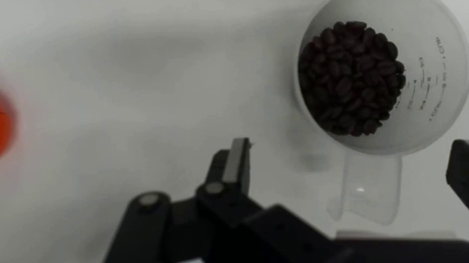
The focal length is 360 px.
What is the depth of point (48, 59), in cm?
25.6
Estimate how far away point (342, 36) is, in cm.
22.5
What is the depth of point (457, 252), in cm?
9.3
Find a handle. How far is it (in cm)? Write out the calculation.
Location: (372, 174)
Endpoints: (342, 185), (400, 191)
Apparent span = √((400 − 342)² + (191 − 185)²) = 58 px
Physical span ≈ 4.2 cm
Distance from the camera = focal length × physical span / apparent span = 360 × 4.2 / 58 = 26.1 cm
